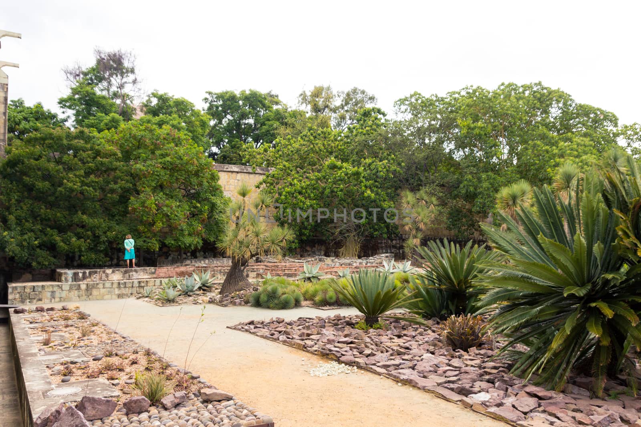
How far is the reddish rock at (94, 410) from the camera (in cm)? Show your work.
Endpoints: (76, 406), (114, 411)
True span ~ 26.5 cm
Apparent span = sqrt((114 - 76)**2 + (411 - 406)**2) = 38 px
Focal length ~ 500 px
Distance = focal length * true span / apparent span = 500 * 26.5 / 38 = 348.7 cm
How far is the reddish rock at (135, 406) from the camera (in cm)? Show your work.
Endpoints: (122, 406), (150, 403)
True span ~ 20.0 cm
Apparent span = sqrt((150 - 122)**2 + (406 - 403)**2) = 28 px
Distance = focal length * true span / apparent span = 500 * 20.0 / 28 = 357.1 cm
